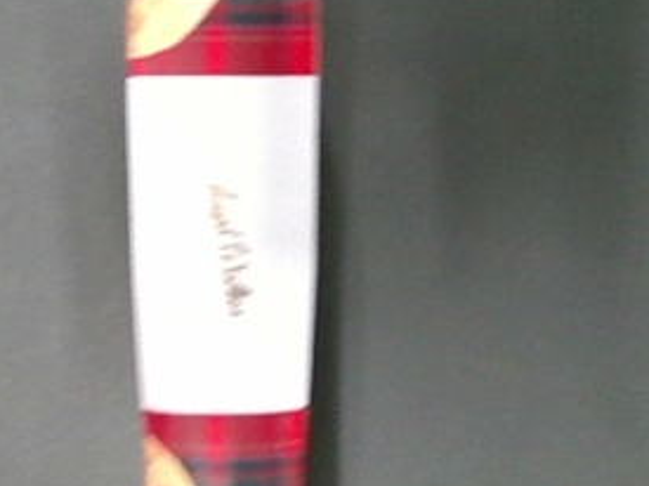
Say how much deeper the spot at x=3, y=303 sits than the box at pixel x=225, y=392. Give it in millimetres.
78 mm
The spot at x=484, y=15 and the spot at x=234, y=484: which of them is farther from the lens?
the spot at x=484, y=15
What's the as-the-crow-flies distance from the spot at x=636, y=357 to the box at pixel x=225, y=392? Give it in millimetres.
153 mm
Determine the additional camera distance of the spot at x=36, y=76 over the spot at x=156, y=404. Give it in millimetres.
61 mm
Estimate the distance between the camera and the spot at x=636, y=357. Give it in millimetres.
295 mm
The spot at x=3, y=303 from the spot at x=156, y=404, distance? Give it in millimetres.
97 mm
